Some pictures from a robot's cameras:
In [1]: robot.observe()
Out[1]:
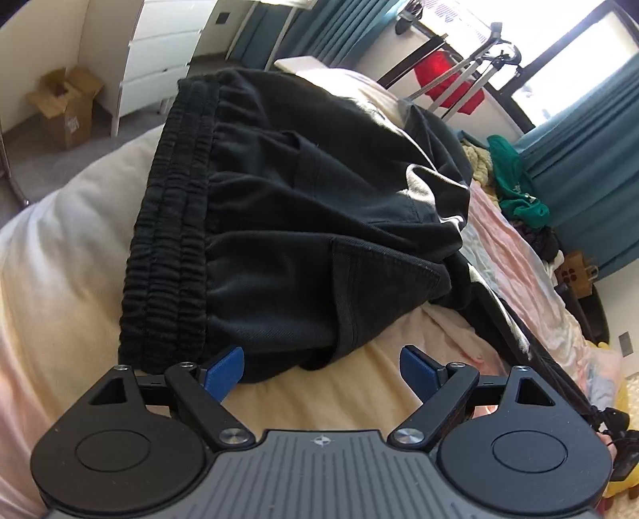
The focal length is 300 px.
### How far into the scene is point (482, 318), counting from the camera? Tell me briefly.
I'd estimate 39 centimeters.

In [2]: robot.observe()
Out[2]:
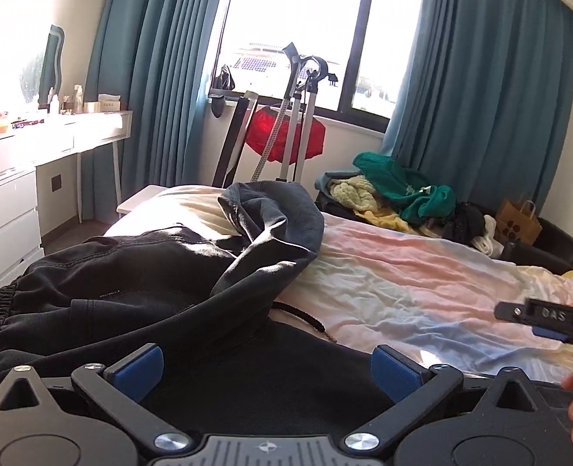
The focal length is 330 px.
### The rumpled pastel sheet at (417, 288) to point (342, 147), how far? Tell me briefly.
Roughly 139 centimeters in a straight line.

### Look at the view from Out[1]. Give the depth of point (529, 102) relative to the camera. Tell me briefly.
Maybe 130 centimeters.

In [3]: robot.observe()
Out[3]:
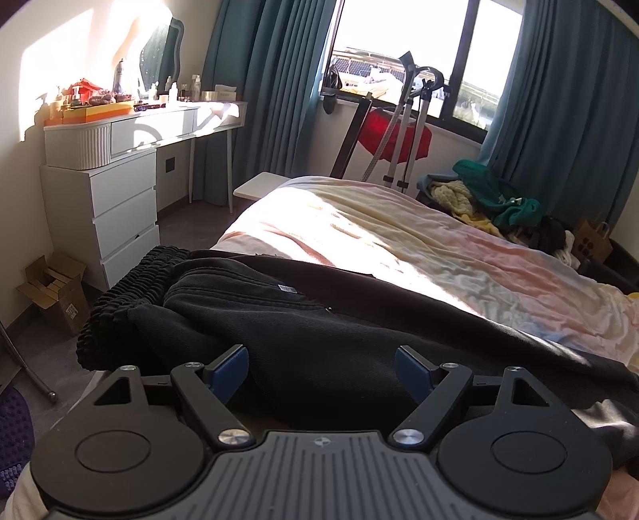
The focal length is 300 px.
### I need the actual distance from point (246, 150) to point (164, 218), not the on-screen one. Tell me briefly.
roughly 69 centimeters

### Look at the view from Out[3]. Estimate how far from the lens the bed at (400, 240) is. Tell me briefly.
The depth is 59 centimeters.

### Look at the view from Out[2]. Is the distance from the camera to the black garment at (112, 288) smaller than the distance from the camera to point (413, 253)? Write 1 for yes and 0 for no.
1

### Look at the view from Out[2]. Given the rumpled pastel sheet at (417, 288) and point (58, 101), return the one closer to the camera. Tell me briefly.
The rumpled pastel sheet at (417, 288) sits closer.

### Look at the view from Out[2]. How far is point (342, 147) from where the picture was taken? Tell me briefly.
It's about 186 centimeters away.

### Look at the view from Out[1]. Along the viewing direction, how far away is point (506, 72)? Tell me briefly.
Maybe 125 centimeters.

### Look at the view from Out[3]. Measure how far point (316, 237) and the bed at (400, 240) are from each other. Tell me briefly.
I get 19 centimeters.

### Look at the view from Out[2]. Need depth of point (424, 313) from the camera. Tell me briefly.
53 centimeters or so.

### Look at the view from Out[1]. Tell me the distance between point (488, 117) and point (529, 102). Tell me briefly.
approx 35 centimeters

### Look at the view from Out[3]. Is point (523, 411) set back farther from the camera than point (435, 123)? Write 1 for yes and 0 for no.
0

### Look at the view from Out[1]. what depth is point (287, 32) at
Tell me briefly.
About 135 centimeters.

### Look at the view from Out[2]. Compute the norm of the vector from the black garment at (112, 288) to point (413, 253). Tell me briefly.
About 63 centimeters, straight-line.

